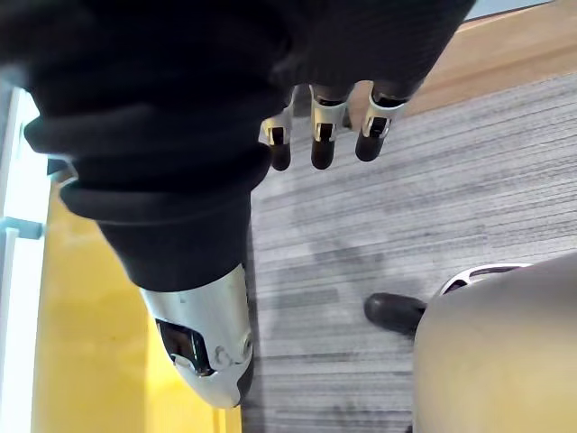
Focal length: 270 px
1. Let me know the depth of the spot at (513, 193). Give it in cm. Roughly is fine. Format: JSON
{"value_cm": 51}
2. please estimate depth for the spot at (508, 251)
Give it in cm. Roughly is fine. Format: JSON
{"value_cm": 49}
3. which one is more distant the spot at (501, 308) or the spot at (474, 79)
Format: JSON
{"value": "spot at (474, 79)"}
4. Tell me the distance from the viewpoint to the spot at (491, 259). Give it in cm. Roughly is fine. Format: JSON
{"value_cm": 50}
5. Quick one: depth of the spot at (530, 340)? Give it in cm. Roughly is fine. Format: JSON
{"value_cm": 8}
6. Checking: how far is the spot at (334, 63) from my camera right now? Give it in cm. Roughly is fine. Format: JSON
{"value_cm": 6}
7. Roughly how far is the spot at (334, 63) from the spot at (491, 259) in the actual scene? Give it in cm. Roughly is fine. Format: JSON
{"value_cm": 58}
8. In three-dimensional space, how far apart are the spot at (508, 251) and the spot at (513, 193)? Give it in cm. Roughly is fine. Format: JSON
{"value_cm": 11}
